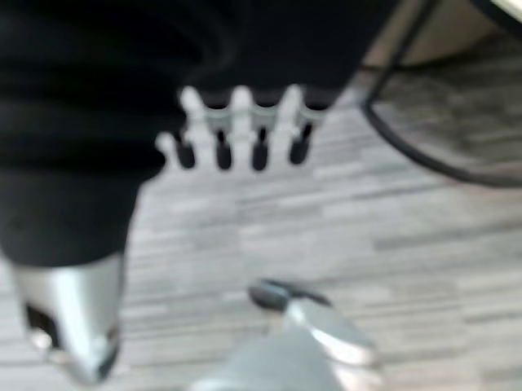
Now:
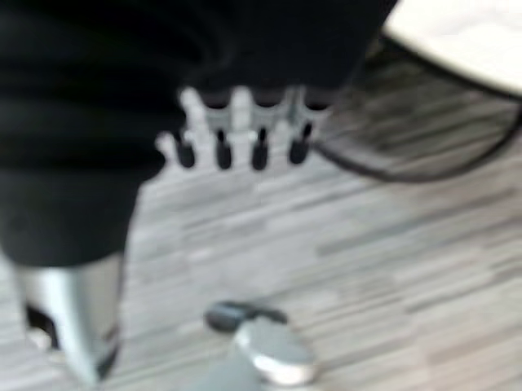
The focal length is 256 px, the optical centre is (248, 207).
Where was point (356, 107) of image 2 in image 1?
[440, 99]
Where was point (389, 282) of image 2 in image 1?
[450, 288]
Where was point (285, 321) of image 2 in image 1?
[331, 307]
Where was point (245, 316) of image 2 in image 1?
[290, 295]
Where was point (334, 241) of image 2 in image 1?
[394, 237]
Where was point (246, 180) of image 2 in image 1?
[308, 163]
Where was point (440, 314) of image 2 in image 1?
[503, 332]
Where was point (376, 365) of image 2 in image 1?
[422, 371]
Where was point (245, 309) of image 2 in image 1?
[288, 289]
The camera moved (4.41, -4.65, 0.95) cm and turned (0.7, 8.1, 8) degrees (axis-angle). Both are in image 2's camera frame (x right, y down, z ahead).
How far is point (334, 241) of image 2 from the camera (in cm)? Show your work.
Match in image 1: (394, 237)
Lens distortion: small
Corrected for the turn = (394, 237) rotated by (-0.7, -8.1, -8) degrees = (352, 221)
Shift in y = 221 − 241 = -20 px
Pixels from centre = 221 − 207 = 14 px
Depth = (focal length × move down − pixels from centre × move ahead) ÷ shift = (256 × (-4.65) − 14 × 0.95) ÷ (-20) = (-1190.4 − 13.3) ÷ (-20) = -1203.7 ÷ (-20) = 60.2 cm
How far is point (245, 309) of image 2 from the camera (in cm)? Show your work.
Match in image 1: (288, 289)
Lens distortion: small
Corrected for the turn = (288, 289) rotated by (-0.7, -8.1, -8) degrees = (263, 287)
Shift in y = 287 − 309 = -22 px
Pixels from centre = 287 − 207 = 80 px
Depth = (focal length × move down − pixels from centre × move ahead) ÷ shift = (256 × (-4.65) − 80 × 0.95) ÷ (-22) = (-1190.4 − 76) ÷ (-22) = -1266.4 ÷ (-22) = 57.6 cm
